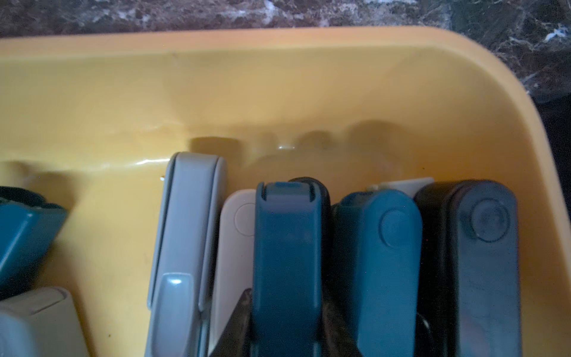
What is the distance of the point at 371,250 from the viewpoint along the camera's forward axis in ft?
0.274

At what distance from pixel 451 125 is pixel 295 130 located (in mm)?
83

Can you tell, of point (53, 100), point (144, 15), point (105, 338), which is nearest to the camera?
point (53, 100)

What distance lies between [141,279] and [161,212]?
54mm

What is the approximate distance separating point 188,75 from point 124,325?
0.451 feet

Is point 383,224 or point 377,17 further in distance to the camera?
point 377,17

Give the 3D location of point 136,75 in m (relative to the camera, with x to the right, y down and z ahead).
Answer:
(-0.053, -0.037, 0.073)

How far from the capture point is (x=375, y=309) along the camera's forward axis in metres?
0.081

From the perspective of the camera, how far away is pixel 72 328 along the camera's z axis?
0.109m

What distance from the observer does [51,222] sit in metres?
0.113

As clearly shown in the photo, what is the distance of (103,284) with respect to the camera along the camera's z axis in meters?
0.119

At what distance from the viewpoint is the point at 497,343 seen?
0.078 metres

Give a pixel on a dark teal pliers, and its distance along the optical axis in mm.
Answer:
(287, 241), 77 mm

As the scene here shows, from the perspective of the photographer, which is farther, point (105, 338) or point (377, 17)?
point (377, 17)

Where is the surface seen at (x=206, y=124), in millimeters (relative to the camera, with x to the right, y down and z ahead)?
(-42, -30, 110)

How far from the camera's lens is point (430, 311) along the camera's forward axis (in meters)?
0.086

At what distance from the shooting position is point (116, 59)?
0.216 ft

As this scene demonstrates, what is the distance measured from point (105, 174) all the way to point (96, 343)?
9.2 cm
